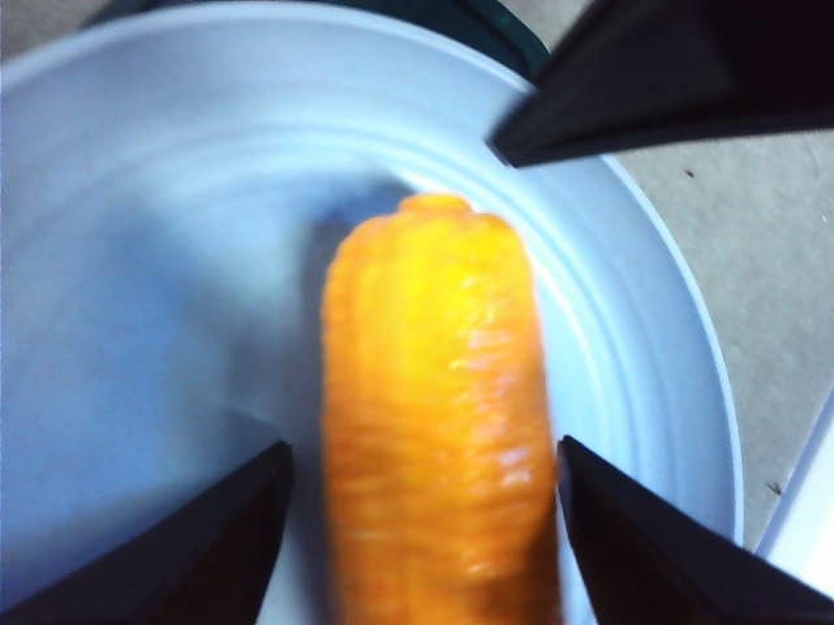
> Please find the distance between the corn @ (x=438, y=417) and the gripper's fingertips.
2.5 centimetres
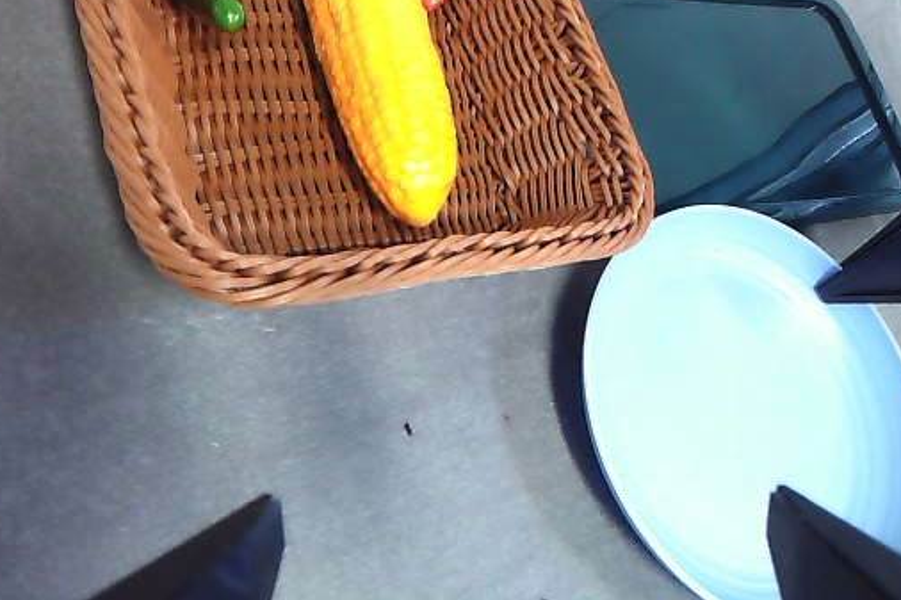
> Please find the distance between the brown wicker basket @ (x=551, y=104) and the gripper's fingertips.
26.2 centimetres
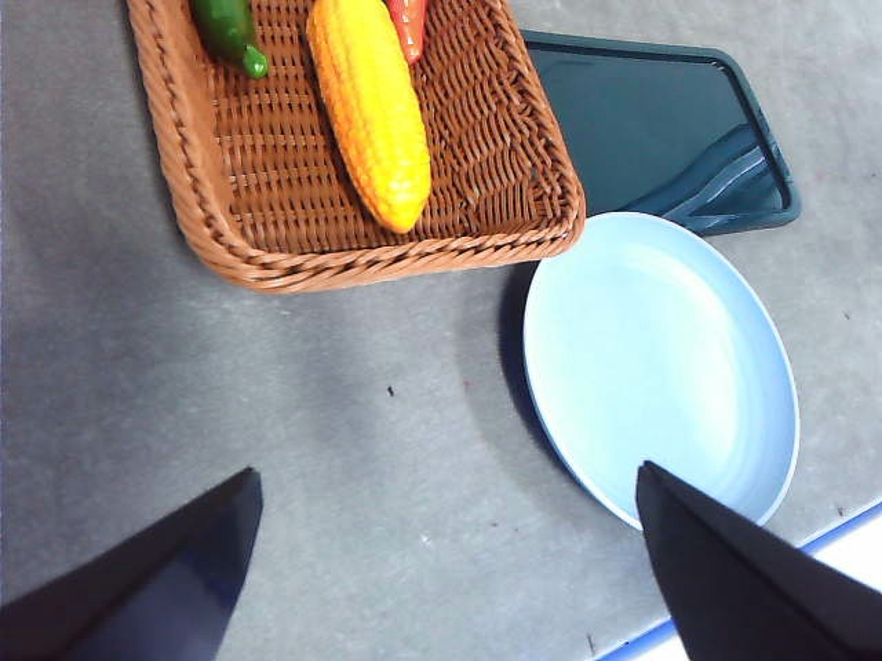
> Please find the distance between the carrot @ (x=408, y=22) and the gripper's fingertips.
32.0 centimetres
